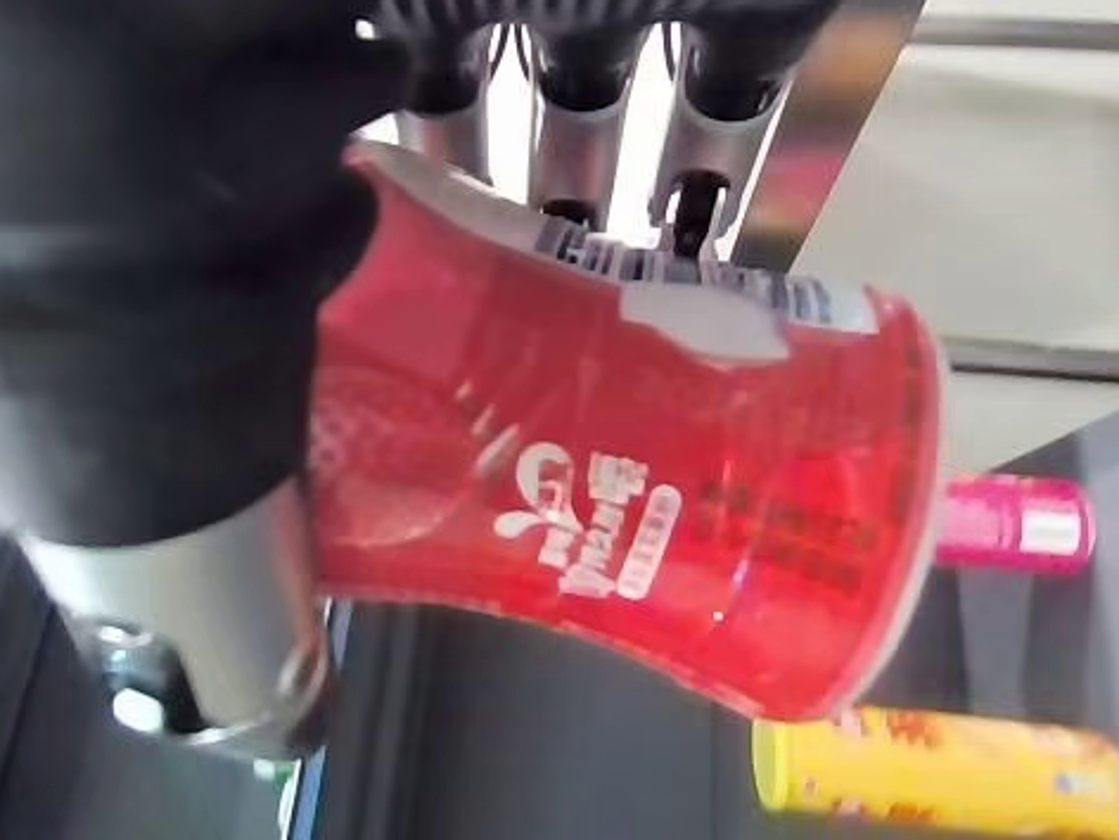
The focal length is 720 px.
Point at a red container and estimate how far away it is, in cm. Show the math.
Pixel: (541, 452)
Opposite edges: (564, 630), (662, 293)
Size in the image = sqrt((662 - 564)^2 + (630 - 293)^2) = 351 px
Actual size ≈ 4.7 cm
Depth = focal length * actual size / size in the image = 720 * 4.7 / 351 = 9.6 cm
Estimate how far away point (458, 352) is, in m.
0.089
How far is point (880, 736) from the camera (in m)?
0.458
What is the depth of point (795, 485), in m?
0.089
